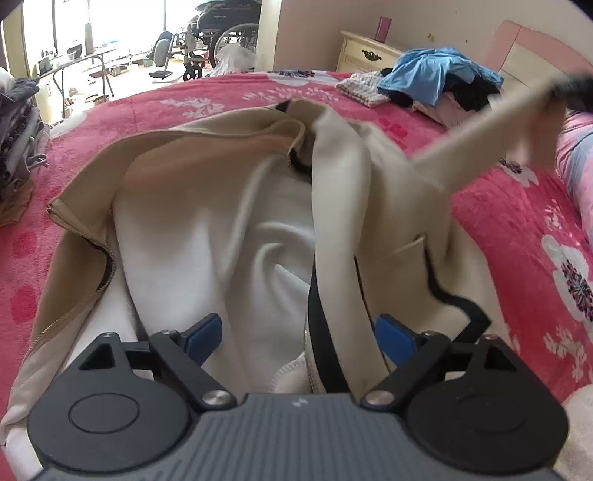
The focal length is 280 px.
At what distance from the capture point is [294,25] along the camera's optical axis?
3.947ft

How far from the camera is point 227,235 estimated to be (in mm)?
248

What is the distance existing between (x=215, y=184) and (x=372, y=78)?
23.96 inches

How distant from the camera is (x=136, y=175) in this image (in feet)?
0.775

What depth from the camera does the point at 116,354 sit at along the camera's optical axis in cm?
7.4

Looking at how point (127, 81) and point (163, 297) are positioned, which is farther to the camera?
point (127, 81)

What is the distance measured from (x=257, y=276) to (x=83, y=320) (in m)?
0.156

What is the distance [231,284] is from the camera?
22.6 cm

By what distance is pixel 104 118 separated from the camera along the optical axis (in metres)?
0.390

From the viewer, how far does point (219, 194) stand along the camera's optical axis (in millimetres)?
275

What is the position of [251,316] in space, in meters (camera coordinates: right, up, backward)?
(-0.039, -0.052, -0.214)

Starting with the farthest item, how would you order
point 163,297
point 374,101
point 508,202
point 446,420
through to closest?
point 374,101
point 508,202
point 163,297
point 446,420

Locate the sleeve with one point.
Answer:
(489, 129)

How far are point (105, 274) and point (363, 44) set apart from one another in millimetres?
1619

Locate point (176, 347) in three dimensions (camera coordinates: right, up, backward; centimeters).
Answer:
(-4.2, -3.3, -8.4)

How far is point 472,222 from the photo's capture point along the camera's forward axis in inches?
13.92

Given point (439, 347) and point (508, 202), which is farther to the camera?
point (508, 202)

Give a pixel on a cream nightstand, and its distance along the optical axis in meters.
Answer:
(366,55), 1.206 meters

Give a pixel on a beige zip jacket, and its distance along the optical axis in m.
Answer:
(230, 192), 0.280 m

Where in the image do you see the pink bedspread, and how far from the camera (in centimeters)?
(519, 236), 36.2 centimeters

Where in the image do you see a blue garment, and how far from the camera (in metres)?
(433,77), 0.527 metres

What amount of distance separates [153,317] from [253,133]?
0.237 meters
